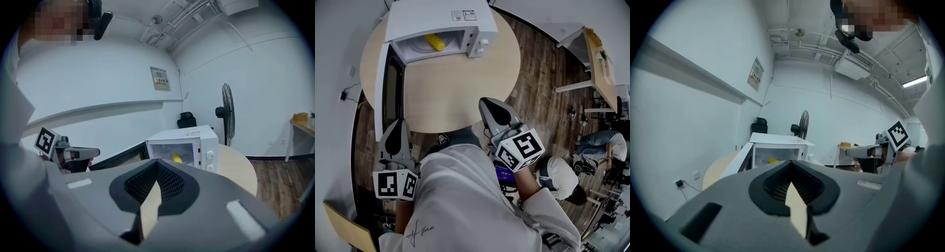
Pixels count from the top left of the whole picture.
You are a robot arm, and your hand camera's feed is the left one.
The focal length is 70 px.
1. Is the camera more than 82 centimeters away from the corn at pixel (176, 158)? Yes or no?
no
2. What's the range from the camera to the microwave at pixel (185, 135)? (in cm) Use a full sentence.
The microwave at pixel (185, 135) is at a depth of 41.2 centimeters.
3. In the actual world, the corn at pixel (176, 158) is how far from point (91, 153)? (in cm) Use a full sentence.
The corn at pixel (176, 158) and point (91, 153) sit about 47.0 centimeters from each other.
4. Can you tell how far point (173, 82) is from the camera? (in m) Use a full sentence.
From where the picture was taken, point (173, 82) is about 1.622 meters away.
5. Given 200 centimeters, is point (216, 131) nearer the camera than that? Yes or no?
yes
